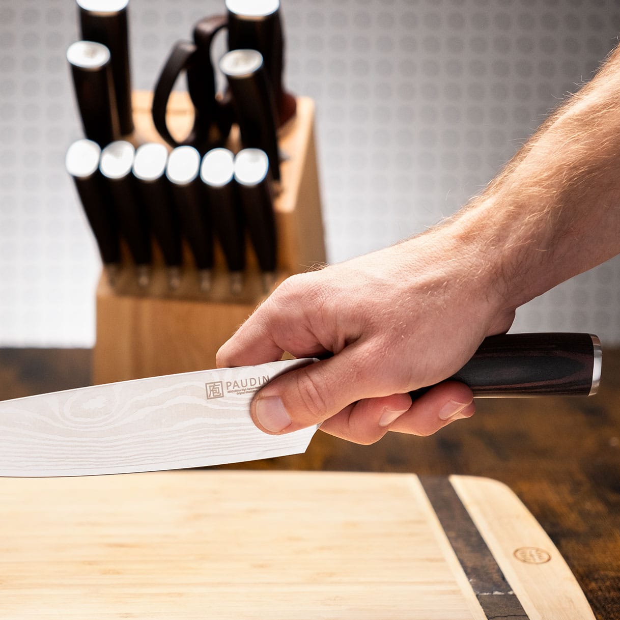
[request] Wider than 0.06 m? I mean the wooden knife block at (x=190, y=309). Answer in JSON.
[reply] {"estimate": true}
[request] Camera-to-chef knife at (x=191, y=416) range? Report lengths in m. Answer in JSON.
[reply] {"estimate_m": 0.583}
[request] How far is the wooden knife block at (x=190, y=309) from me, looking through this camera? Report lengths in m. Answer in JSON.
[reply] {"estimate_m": 0.754}
